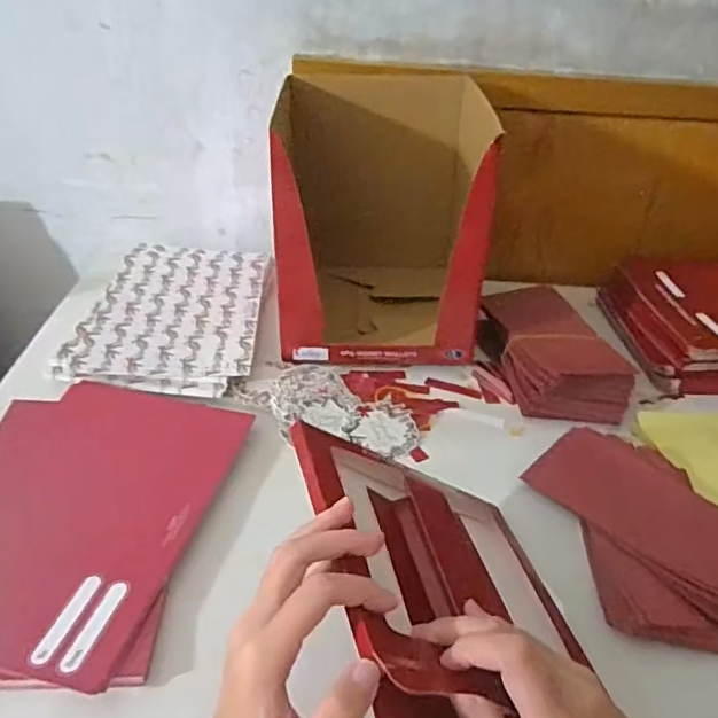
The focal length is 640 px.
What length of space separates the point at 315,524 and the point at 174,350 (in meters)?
0.375

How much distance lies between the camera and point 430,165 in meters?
0.772

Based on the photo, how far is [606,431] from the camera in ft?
1.983

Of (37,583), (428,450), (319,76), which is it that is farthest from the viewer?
(319,76)

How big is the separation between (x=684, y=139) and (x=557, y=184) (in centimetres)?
17.3

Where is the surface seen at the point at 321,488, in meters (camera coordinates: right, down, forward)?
(-0.022, 0.076, 0.374)

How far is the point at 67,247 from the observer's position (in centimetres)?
86.9

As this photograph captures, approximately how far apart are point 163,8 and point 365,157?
0.289 m

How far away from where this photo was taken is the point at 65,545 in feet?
1.511

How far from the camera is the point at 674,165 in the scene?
0.850m

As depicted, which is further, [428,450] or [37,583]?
[428,450]

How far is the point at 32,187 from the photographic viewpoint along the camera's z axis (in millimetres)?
846

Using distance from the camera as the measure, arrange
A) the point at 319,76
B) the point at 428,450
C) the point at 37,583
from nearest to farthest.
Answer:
the point at 37,583, the point at 428,450, the point at 319,76

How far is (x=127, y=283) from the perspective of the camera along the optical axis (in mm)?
751

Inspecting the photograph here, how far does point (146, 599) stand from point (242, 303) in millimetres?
377

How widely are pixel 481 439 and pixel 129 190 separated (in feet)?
1.866

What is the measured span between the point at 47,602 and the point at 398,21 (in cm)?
68.8

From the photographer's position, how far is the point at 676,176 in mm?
858

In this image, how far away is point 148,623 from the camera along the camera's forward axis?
42.3 cm

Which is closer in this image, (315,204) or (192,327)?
(192,327)

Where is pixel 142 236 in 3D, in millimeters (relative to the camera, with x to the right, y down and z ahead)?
(-290, -164, 856)

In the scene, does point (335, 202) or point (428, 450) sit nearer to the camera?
point (428, 450)

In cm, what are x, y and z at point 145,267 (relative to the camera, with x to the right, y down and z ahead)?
(-26.2, -11.2, 78.2)
